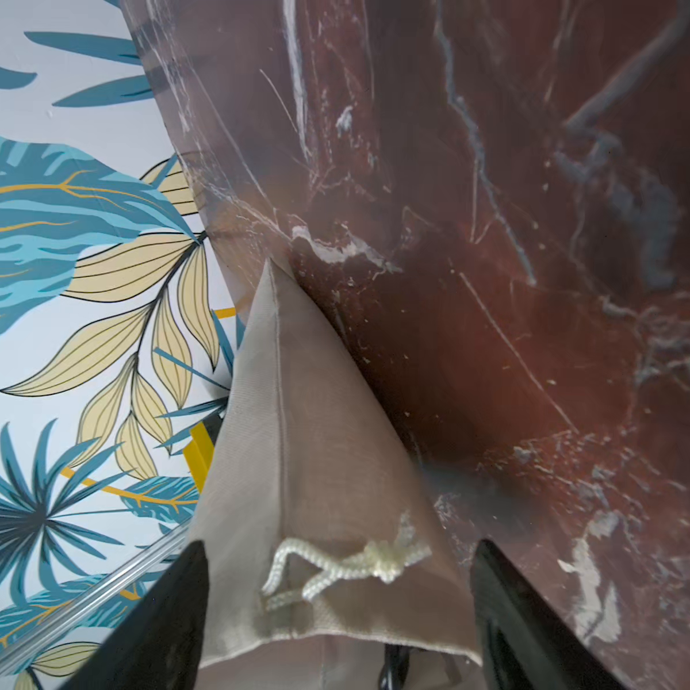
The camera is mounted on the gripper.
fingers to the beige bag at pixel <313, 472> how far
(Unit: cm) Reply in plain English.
Straight-line range from the fingertips to the beige bag at pixel <313, 472>: 6.3 centimeters.
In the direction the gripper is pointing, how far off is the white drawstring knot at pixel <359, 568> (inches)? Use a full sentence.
Ignoring sideways offset, the white drawstring knot at pixel <359, 568> is ahead of the fingertips along the tool axis by 0.3 inches.
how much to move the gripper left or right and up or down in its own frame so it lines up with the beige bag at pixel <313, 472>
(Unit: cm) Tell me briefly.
You'd move 1.0 centimeters left and 2.8 centimeters down.
